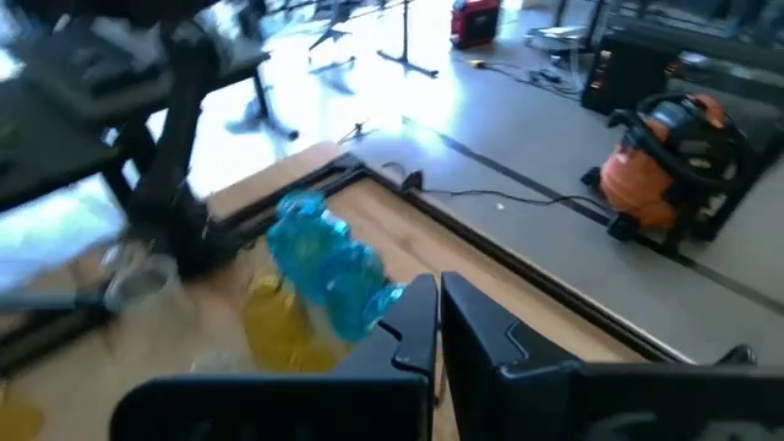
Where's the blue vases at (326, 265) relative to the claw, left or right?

Left, that's it.

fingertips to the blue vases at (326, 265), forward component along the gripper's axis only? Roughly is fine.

Roughly 25 centimeters.

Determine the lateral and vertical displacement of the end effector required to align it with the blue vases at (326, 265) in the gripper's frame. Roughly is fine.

You'd move 8 centimeters to the left and 12 centimeters down.

